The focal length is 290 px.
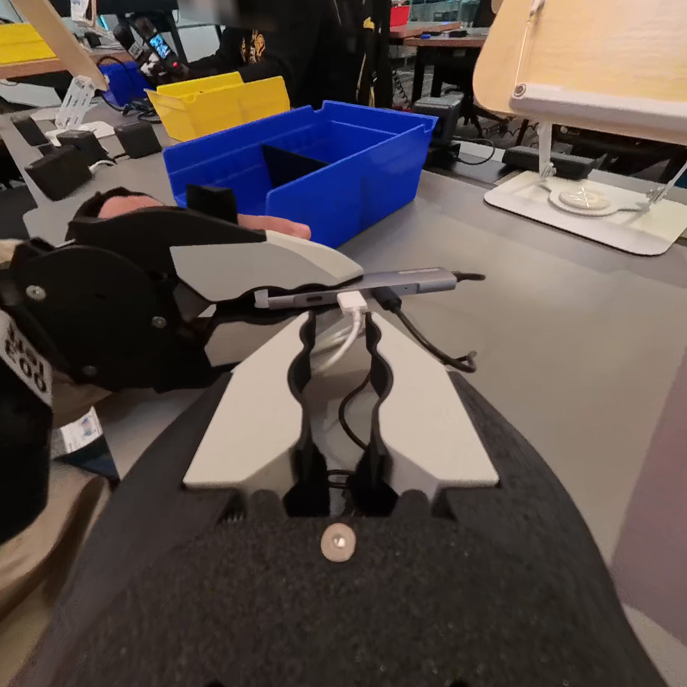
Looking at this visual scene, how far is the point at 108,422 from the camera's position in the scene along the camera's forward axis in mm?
231

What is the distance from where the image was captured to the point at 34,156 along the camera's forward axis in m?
0.760

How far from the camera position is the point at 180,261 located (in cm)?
12.5

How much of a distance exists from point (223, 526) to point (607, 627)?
0.063 meters

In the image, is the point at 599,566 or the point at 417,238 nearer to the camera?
the point at 599,566

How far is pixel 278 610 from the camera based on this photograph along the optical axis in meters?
0.042

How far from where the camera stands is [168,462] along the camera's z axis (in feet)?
0.219

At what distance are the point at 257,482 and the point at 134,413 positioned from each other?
22.9cm

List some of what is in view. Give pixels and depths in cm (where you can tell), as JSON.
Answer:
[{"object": "wooden board", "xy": [580, 54], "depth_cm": 29.2}, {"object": "slim grey hub", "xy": [405, 283], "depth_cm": 15.8}, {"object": "grey table", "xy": [557, 390], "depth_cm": 22.8}, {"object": "black plug", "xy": [386, 297], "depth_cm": 15.4}, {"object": "white cable", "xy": [347, 345]}, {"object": "black cable", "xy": [435, 349]}]

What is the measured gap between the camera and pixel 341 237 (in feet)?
1.211

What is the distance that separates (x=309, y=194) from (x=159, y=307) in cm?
21.0

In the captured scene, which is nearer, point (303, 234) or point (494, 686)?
point (494, 686)

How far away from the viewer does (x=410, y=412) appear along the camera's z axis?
79 mm

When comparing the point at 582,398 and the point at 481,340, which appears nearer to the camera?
the point at 582,398

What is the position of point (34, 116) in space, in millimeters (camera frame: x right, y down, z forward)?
(-1141, -837, 1064)

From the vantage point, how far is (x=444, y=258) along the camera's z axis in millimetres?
350

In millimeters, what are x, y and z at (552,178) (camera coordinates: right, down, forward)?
(334, -264, 462)

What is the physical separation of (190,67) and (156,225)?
1478mm
